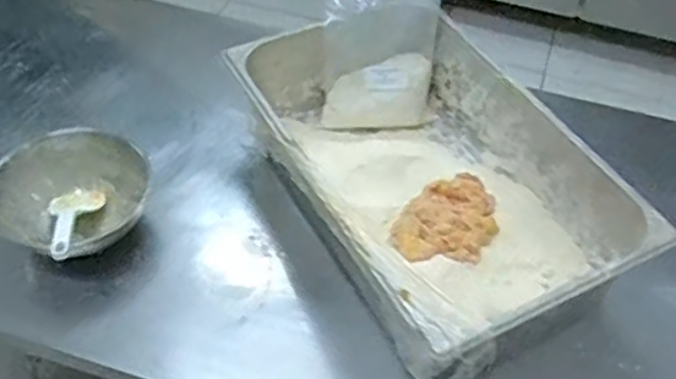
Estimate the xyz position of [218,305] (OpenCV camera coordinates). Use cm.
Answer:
(-15.3, 14.9, 92.3)

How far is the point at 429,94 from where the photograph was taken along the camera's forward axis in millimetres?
1125

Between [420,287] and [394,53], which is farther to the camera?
[394,53]

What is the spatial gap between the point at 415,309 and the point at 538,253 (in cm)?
29.6

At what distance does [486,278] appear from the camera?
2.986ft

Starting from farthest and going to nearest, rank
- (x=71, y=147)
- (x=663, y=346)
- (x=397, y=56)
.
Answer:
1. (x=397, y=56)
2. (x=71, y=147)
3. (x=663, y=346)

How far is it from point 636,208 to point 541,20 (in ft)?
6.444

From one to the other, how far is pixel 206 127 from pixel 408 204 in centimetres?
33.7

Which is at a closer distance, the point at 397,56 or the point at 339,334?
the point at 339,334

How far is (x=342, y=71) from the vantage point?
108.4 cm

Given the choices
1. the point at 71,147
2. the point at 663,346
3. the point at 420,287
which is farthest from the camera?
the point at 71,147

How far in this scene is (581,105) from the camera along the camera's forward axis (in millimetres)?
1114

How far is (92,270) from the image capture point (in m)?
0.928

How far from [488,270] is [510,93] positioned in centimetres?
24.5

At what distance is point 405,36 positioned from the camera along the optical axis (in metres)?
1.068

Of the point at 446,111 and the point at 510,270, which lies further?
the point at 446,111

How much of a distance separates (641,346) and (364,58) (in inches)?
21.73

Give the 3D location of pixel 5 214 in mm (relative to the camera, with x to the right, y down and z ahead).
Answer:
(-397, 30, 869)

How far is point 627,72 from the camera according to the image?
2.690m

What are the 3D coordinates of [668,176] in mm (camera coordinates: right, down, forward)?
(474, -19, 1019)

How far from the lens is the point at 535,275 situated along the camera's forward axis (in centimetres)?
91.8

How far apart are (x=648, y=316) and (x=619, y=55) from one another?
1999 millimetres

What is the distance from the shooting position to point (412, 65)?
3.545 feet
